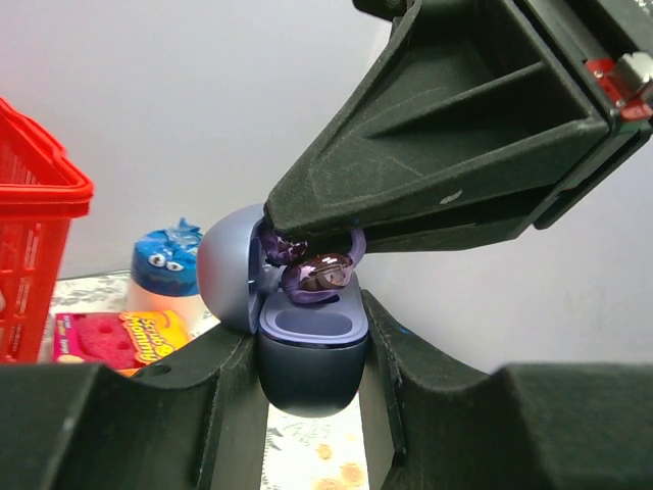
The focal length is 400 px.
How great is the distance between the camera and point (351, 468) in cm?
44.7

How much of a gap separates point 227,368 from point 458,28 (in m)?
0.118

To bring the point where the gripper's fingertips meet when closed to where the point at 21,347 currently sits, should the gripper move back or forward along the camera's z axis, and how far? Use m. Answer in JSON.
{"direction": "forward", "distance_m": 0.207}

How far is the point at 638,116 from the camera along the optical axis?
0.091 meters

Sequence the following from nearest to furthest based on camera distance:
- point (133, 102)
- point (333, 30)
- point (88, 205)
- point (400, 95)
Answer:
point (400, 95)
point (88, 205)
point (133, 102)
point (333, 30)

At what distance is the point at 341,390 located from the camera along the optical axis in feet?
0.301

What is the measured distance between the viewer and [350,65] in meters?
0.821

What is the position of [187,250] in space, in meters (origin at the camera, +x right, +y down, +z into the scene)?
(-0.180, 0.003, 0.548)

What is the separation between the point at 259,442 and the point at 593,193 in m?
0.655

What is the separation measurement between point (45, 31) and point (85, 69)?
5.6 centimetres

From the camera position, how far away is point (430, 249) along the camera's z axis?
131mm

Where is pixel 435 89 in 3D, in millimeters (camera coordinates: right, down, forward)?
(33, -46, 114)

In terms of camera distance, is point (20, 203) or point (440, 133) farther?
point (20, 203)

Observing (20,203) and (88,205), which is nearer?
(20,203)

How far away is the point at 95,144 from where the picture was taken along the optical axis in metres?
0.574

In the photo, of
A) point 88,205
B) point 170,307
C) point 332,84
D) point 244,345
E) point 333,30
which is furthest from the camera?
point 332,84

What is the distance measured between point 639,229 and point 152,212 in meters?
0.744

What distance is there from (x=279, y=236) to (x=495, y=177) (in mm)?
55

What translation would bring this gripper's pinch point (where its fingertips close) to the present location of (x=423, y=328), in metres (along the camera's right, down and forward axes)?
(0.208, 0.138, 0.635)

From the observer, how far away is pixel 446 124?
4.25 inches

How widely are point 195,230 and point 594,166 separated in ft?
1.754

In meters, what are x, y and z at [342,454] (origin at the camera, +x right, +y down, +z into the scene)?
(0.028, 0.238, 0.459)

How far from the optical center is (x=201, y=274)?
0.308ft

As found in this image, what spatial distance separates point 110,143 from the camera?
0.587 metres

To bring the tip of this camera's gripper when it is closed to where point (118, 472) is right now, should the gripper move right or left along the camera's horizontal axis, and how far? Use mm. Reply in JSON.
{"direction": "left", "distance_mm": 17}

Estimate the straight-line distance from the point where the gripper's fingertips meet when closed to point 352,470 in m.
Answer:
0.376

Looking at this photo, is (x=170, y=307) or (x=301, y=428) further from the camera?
(x=170, y=307)
